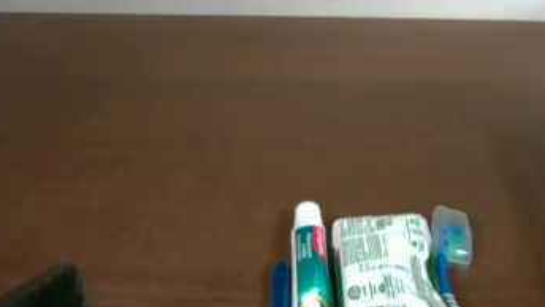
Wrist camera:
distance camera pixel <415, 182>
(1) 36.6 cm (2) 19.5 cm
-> 1
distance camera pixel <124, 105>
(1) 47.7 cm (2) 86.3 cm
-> 1
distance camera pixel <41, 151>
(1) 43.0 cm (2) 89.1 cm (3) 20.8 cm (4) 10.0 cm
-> 1
